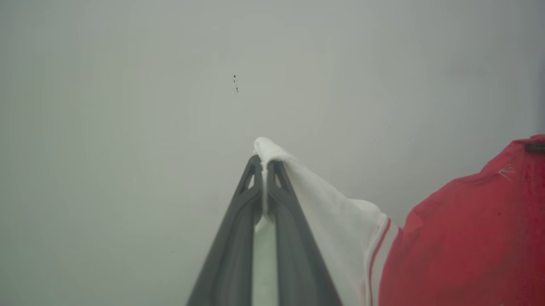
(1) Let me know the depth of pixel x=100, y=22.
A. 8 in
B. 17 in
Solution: B. 17 in
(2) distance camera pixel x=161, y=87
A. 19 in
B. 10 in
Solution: A. 19 in
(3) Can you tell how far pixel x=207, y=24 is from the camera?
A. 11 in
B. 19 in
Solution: B. 19 in
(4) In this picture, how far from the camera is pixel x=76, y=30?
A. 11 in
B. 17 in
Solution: B. 17 in
